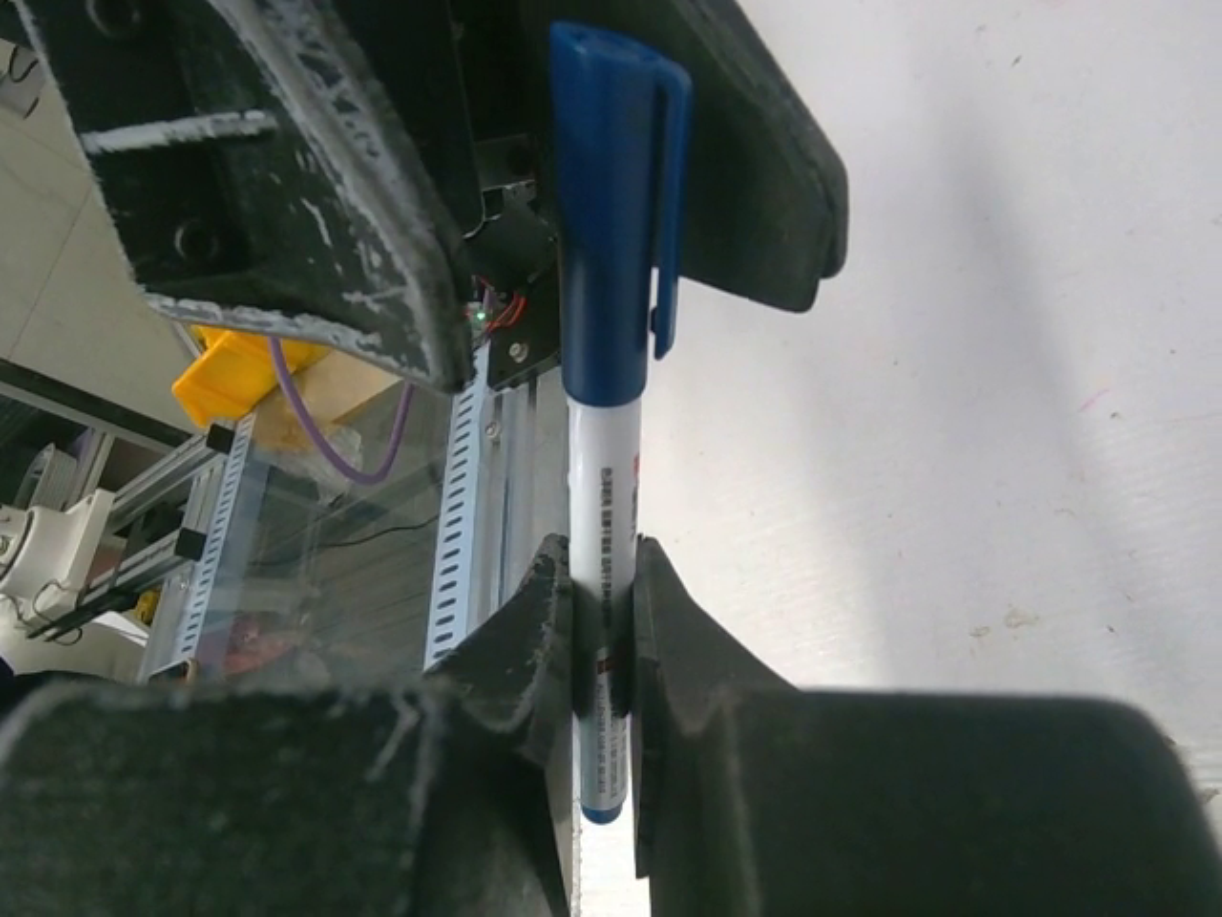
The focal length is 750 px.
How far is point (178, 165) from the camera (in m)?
0.107
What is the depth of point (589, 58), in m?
0.072
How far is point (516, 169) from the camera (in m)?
0.144
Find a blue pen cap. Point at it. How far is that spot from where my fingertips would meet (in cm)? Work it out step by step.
Where the fingertips would meet: pixel (606, 552), depth ≈ 14.9 cm
Blue pen cap: pixel (621, 100), depth ≈ 7.4 cm
Ahead = object depth − fingertip depth = 7.4 − 14.9 = -7.5 cm
Right of the fingertips ≈ 0.2 cm
Down from the fingertips ≈ -5.4 cm
Total distance = √(ahead² + right² + down²) = √((-7.5)² + 0.2² + (-5.4)²) = 9.2 cm
